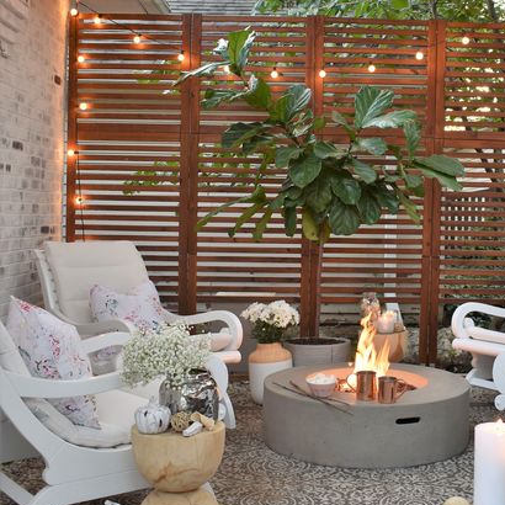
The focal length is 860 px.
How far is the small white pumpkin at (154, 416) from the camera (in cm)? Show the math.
Opposite edges: (134, 418), (170, 418)
True size ≈ 13.8 cm
Size in pixels = 170 - 134 = 36 px
Depth = focal length × true size / size in pixels = 860 × 13.8 / 36 = 329.7 cm
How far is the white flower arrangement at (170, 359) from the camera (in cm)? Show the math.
Opposite edges: (121, 354), (210, 354)
True size ≈ 34.2 cm
Size in pixels = 210 - 121 = 89 px
Depth = focal length × true size / size in pixels = 860 × 34.2 / 89 = 330.5 cm
